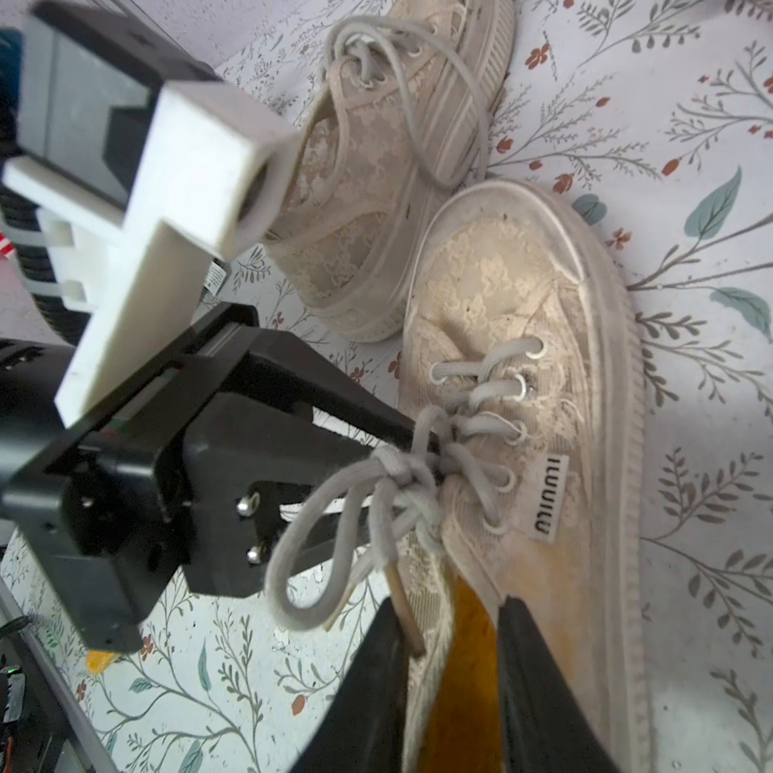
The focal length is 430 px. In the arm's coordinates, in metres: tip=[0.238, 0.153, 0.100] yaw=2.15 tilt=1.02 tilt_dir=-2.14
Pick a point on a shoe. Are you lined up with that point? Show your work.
Shoe: at (395, 130)
Where the gripper would land if lowered straight down: (586, 610)
Error right in the picture ≈ -0.057 m
Error up in the picture ≈ 0.216 m
Picture right, in the arm's axes = (cos(yaw), sin(yaw)) = (cos(2.15), sin(2.15)) = (-0.547, 0.837)
Picture up, in the arm's axes = (-sin(yaw), cos(yaw)) = (-0.837, -0.547)
Move = error right * picture right + error up * picture up = -0.057 * (-0.547, 0.837) + 0.216 * (-0.837, -0.547) = (-0.150, -0.166) m
Target = tip + move = (0.238, 0.153) + (-0.150, -0.166) = (0.088, -0.013) m
Distance to move = sqrt((-0.150)^2 + (-0.166)^2) = 0.224 m
Lined up (within 0.02 m)? 0.224 >= 0.02, so no
